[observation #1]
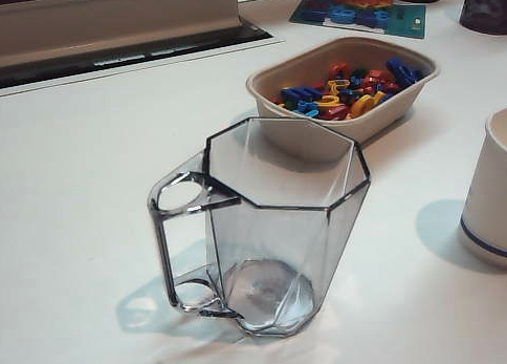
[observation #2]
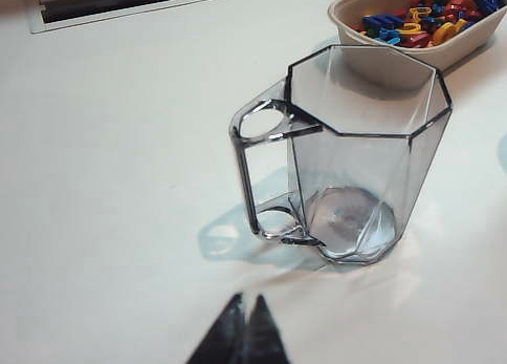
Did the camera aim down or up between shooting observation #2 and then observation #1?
up
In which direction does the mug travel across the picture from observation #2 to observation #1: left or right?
left
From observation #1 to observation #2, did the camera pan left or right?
left
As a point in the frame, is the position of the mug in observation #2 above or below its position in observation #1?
above
